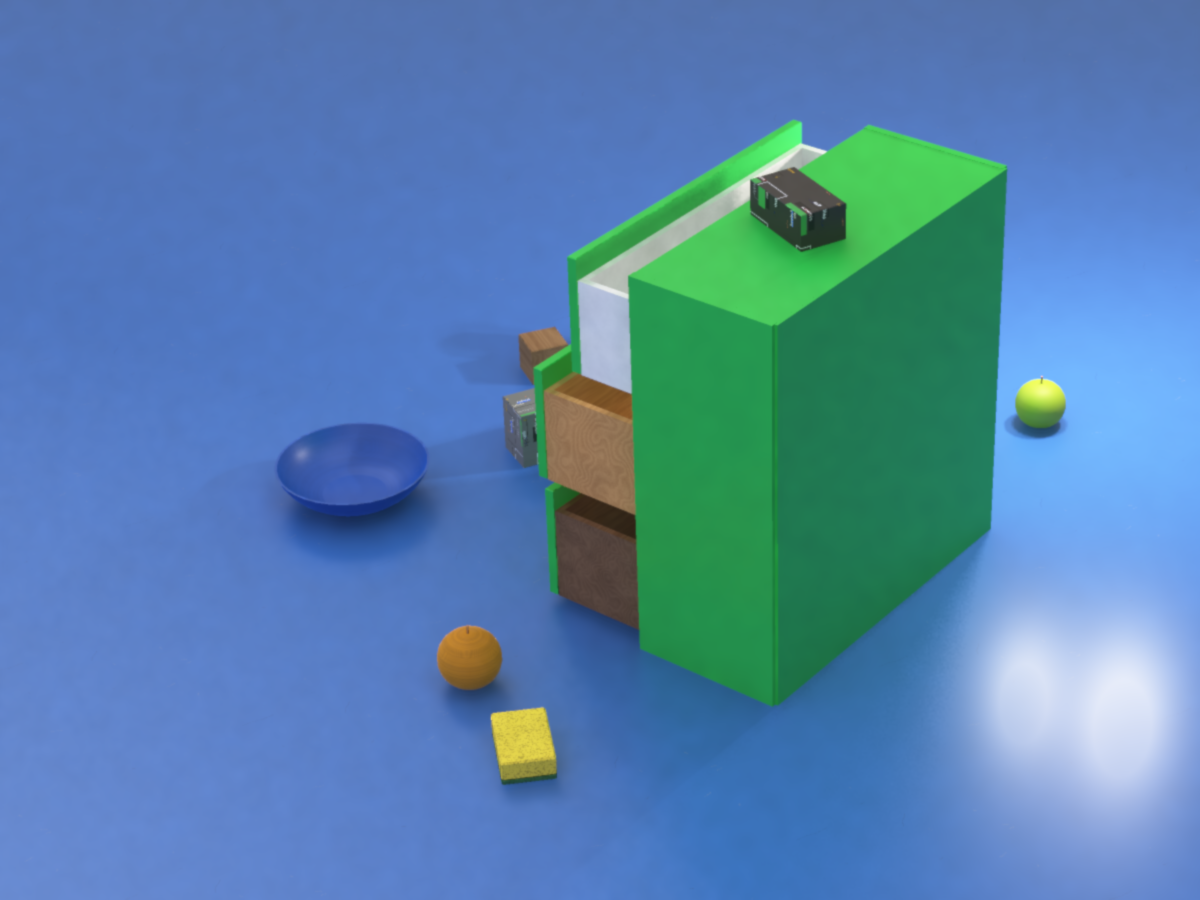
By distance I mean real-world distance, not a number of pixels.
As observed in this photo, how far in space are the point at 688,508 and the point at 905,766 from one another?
1.199 ft

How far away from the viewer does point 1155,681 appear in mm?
3210

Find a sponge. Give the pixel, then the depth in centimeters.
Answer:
[523,746], 309.9 centimeters

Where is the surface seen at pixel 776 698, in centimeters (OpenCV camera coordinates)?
(19.7, 27.7, 319.1)

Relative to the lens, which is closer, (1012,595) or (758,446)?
(758,446)

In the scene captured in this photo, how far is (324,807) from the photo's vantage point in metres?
3.069

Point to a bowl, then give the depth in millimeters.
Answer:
[352, 468], 3640 millimeters

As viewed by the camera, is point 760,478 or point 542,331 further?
point 542,331

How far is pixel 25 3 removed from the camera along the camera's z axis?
499.1 centimetres

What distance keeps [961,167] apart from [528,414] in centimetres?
67.7

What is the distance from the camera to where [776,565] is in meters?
3.097

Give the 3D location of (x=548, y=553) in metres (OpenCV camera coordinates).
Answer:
(-0.060, 0.121, 3.352)

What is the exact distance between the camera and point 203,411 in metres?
3.785

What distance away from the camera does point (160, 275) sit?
13.500 ft

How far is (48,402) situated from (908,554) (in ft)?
3.975

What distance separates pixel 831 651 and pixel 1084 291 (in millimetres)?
948

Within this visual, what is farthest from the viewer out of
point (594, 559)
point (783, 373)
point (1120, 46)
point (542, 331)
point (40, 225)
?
point (1120, 46)

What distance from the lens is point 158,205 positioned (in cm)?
430.6

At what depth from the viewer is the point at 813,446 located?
307.7 cm
